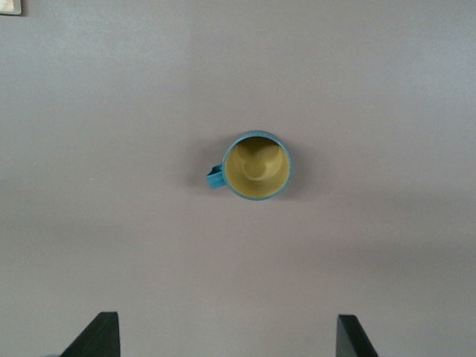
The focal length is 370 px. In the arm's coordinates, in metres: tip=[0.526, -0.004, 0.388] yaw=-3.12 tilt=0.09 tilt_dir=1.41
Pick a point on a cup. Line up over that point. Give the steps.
Cup: pixel (255, 168)
Where the gripper would land: (250, 173)
Offset right in the image ≈ 0.007 m
Offset up in the image ≈ 0.007 m
Image right, in the arm's axes = (cos(yaw), sin(yaw)) = (cos(-3.12), sin(-3.12)) = (-1.000, -0.022)
Image up, in the arm's axes = (-sin(yaw), cos(yaw)) = (0.022, -1.000)
Move = offset right · image right + offset up · image up = 0.007 · (-1.000, -0.022) + 0.007 · (0.022, -1.000) = (-0.007, -0.007) m
New position = tip + move = (0.526, -0.004) + (-0.007, -0.007) = (0.519, -0.011) m
Length of the move = √((-0.007)² + (-0.007)²) = 0.010 m
Lined up already (within 0.02 m)? 0.010 < 0.02, so yes
